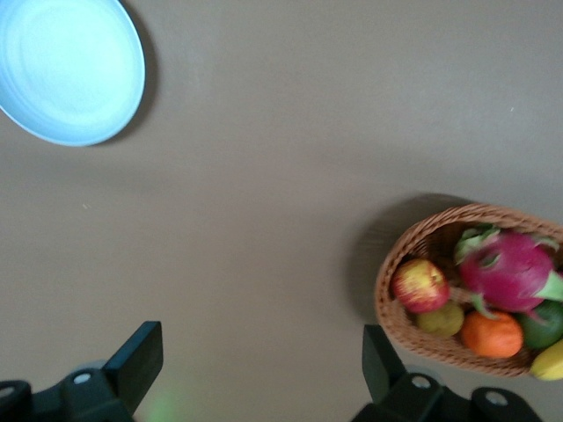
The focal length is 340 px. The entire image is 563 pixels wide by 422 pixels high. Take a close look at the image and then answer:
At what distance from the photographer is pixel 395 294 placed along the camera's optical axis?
0.472 meters

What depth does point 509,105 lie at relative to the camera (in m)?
0.449

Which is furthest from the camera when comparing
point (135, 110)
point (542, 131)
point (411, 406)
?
point (542, 131)

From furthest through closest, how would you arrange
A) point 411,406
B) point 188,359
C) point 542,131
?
point 188,359 > point 542,131 > point 411,406

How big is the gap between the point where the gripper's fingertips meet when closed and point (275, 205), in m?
0.333

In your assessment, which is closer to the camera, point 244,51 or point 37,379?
point 244,51

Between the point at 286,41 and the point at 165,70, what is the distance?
6.13 inches

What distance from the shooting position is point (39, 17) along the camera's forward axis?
39.9 centimetres

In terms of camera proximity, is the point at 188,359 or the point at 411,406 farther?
the point at 188,359

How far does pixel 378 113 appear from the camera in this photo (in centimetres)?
45.0

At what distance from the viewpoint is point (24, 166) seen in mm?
464

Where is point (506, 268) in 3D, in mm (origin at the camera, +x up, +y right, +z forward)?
(-66, 270, 411)

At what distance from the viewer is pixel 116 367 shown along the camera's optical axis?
114mm

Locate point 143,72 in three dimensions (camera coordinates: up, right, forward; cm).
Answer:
(17.0, -16.8, 40.5)

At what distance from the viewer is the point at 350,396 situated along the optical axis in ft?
1.977

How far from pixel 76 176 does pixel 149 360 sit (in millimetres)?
420

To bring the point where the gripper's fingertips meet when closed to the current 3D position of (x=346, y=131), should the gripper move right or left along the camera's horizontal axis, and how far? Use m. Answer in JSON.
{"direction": "right", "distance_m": 0.093}

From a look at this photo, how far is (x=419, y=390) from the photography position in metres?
0.101

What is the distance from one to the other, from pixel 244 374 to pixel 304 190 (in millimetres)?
338

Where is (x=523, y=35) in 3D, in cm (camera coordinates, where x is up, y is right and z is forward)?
(22.4, 30.0, 42.4)

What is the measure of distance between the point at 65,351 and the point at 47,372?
0.058 m

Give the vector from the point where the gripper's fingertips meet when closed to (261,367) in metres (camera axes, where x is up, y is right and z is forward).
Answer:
(-0.199, -0.028, 0.415)

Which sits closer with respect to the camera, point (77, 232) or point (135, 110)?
point (135, 110)

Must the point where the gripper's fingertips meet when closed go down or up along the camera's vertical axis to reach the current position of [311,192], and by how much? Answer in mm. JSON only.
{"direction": "up", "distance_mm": 93}

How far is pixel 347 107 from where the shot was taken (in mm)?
447

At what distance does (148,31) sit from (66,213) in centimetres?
27.6

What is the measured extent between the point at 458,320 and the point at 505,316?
6.2 centimetres
